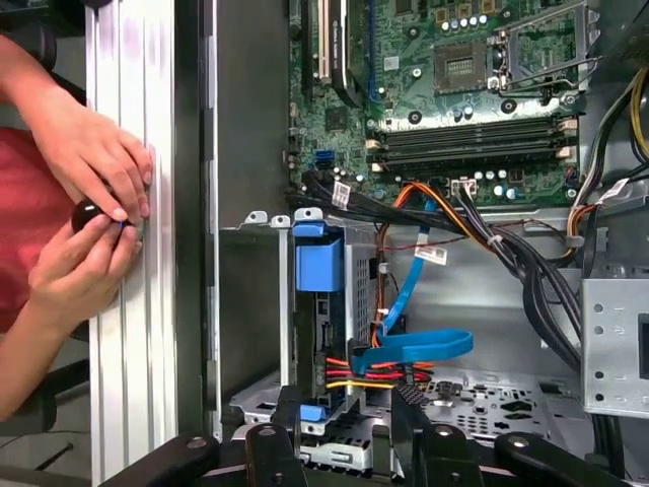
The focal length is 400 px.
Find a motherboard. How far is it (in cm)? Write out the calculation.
Position in the image: (442, 93)
Opposite edges: (290, 105), (583, 105)
Apparent size = 583 - 290 = 293 px
Real size ~ 24.7 cm
Distance from the camera = focal length * real size / apparent size = 400 * 24.7 / 293 = 33.7 cm
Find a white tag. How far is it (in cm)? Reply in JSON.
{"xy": [341, 190], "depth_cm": 29.6}
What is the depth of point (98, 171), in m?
0.432
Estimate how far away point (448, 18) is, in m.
0.339
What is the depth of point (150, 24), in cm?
47.7
